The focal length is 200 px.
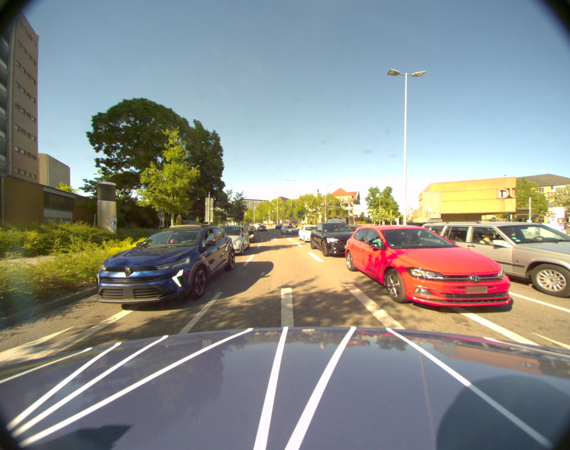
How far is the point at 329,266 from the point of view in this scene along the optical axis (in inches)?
304

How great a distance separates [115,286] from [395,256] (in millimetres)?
5082

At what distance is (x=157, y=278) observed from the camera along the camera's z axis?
3488mm

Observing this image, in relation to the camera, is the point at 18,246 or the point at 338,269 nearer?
the point at 338,269

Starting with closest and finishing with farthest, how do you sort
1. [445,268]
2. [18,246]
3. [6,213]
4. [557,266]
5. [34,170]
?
[445,268]
[557,266]
[18,246]
[6,213]
[34,170]

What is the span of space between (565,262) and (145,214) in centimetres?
4270

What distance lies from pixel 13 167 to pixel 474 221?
74.2 m

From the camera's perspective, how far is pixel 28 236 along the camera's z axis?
367 inches

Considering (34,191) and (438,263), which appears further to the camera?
(34,191)

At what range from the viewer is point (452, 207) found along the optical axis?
29423mm

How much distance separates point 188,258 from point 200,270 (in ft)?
1.37

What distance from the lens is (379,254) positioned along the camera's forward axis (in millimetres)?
4219

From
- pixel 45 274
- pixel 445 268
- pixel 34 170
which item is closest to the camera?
pixel 445 268

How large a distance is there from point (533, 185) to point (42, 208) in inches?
5302

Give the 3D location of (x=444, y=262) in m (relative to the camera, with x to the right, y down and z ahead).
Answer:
(2.85, 0.64, 3.61)

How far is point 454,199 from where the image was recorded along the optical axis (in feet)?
96.2

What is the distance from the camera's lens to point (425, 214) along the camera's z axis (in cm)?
1193

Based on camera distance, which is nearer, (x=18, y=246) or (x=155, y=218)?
(x=18, y=246)

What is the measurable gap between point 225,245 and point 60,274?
3.79m

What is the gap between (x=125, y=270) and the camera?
11.5 ft

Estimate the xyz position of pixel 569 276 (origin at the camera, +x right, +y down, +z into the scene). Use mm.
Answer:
(5088, 883, 3594)

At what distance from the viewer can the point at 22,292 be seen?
3.88m

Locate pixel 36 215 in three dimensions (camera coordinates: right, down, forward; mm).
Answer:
(-21223, -994, 16991)
